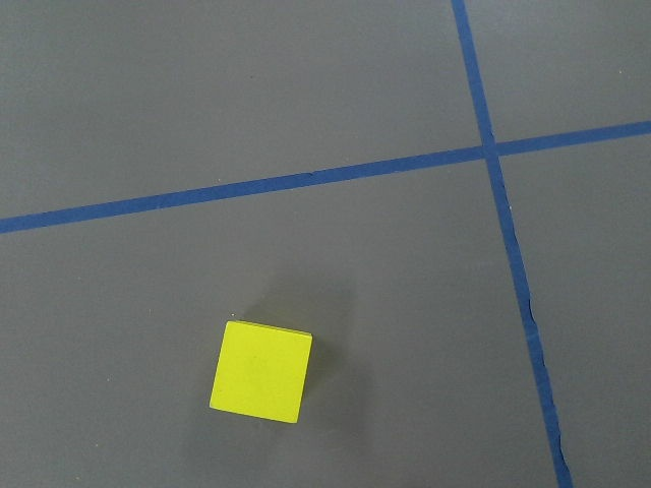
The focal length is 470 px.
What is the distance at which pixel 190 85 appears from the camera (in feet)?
1.121

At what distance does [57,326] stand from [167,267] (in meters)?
0.081

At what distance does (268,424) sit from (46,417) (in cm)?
14.4

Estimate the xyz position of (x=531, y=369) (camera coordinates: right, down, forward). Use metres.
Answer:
(0.143, 0.086, 0.327)

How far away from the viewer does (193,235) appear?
327 millimetres

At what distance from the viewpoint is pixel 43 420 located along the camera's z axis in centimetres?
30.6

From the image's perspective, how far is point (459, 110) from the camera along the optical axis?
35.0 centimetres

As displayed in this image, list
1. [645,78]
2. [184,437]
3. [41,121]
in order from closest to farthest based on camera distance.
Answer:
1. [184,437]
2. [41,121]
3. [645,78]

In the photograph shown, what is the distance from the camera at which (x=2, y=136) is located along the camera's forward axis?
1.083ft

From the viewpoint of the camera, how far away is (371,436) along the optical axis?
0.316 metres

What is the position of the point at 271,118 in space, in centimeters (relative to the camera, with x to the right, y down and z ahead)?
(-3.9, -9.2, 34.2)

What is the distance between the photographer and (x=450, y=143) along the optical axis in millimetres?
346

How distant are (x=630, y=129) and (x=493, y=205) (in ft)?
0.411

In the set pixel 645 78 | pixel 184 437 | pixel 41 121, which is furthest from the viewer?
pixel 645 78

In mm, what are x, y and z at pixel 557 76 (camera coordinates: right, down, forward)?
(177, -129, 358)

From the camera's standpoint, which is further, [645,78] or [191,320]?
[645,78]

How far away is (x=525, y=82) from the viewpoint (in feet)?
1.169

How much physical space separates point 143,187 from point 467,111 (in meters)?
0.241

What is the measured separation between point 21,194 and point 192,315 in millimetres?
146

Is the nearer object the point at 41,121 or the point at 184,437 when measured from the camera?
the point at 184,437

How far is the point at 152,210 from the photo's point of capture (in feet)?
1.077

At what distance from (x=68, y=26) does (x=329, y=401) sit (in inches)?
12.86
